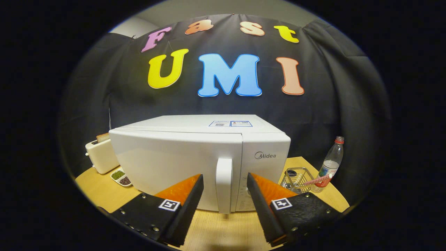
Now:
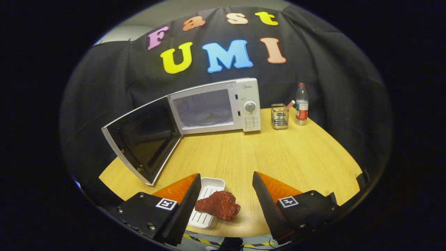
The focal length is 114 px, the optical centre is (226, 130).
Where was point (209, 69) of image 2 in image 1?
[200, 92]
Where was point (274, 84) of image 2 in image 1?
[284, 124]
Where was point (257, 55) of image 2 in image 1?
[269, 81]
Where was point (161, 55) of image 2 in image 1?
[150, 61]
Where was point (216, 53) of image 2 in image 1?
[216, 69]
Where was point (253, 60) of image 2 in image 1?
[263, 87]
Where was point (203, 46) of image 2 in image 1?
[200, 57]
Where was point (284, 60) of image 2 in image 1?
[302, 91]
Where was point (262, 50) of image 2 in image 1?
[277, 73]
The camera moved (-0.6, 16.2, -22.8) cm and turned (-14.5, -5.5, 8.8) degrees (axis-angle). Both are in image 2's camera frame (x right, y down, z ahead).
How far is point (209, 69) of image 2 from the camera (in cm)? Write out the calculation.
Match in image 1: (200, 92)
Lens distortion: too large to triangulate
Depth by eye: about 74.3 cm
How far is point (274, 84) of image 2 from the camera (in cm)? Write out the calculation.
Match in image 1: (284, 124)
Lens distortion: too large to triangulate
Depth by eye: about 72.3 cm
